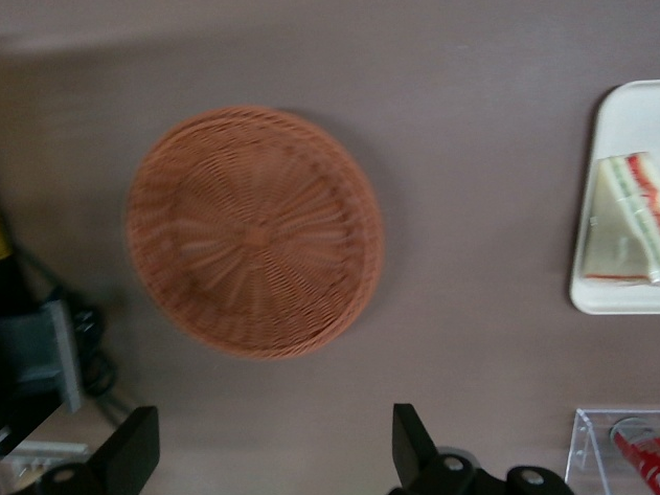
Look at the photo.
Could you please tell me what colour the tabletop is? Greyish brown
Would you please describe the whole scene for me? A plain surface is seen from above, with a round woven basket and a white tray holding a wrapped sandwich at the right edge. A clear container with a red can-like item sits in the lower right corner. Black gripper parts show along the bottom, and dark equipment with cables is at the left.
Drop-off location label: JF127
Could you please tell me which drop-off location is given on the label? JF127
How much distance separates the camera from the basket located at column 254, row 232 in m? 0.497
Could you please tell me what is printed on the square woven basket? The woven basket is actually round, and no print is visible on it.
